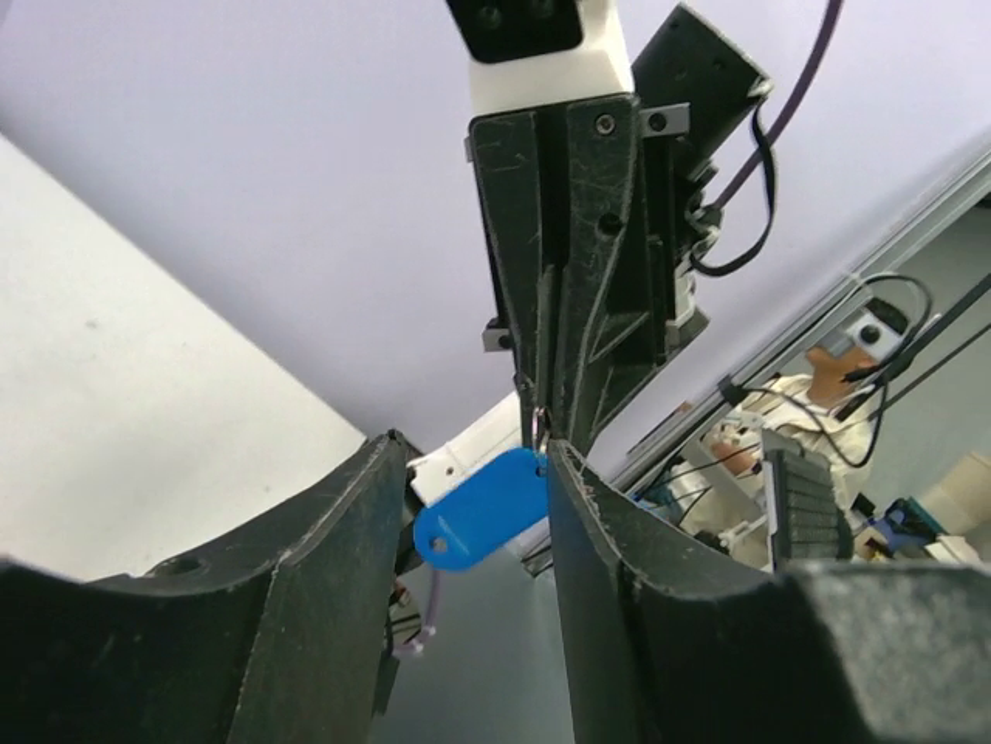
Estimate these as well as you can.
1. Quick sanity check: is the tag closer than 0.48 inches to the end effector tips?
no
